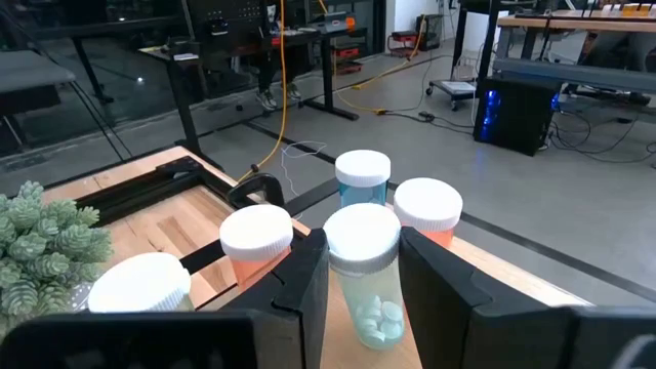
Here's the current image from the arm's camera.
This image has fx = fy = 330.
(1) What's the z-distance of the point at (497,152) from the camera? Spell it out.
Solution: Eight feet.
(2) For the log: distance between the point at (52,259) and the point at (497,152)? Spell it out.
Solution: Eight feet.
(3) Tell me which of the point at (396,292) and the point at (52,259) is more distant from the lens.
Solution: The point at (52,259).
